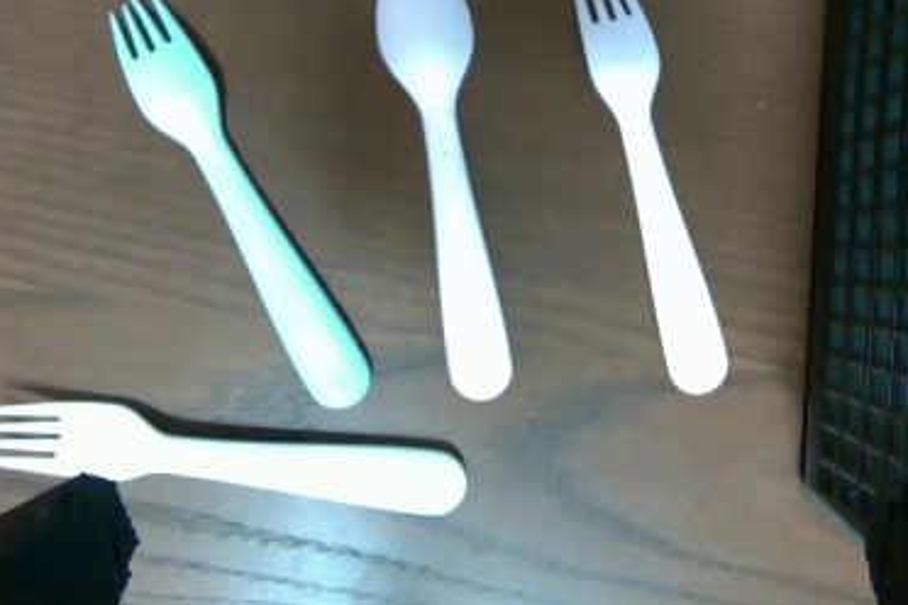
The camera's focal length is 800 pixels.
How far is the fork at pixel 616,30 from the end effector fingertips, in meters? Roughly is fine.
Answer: approximately 0.22 meters
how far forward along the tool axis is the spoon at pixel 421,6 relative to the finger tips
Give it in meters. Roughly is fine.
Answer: approximately 0.21 meters
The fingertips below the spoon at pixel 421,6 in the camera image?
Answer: yes
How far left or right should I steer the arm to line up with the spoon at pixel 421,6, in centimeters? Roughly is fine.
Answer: left by 2 centimeters
